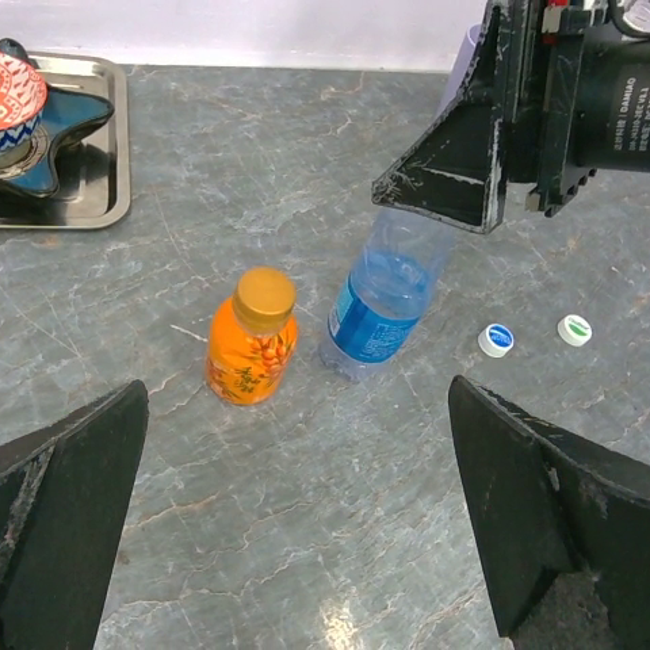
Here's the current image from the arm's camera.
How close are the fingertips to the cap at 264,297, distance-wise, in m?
0.199
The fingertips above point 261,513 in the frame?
yes
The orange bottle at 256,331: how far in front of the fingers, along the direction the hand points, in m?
0.140
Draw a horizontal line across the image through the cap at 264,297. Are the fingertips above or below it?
below
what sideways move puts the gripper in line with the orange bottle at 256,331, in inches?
left: 1.2
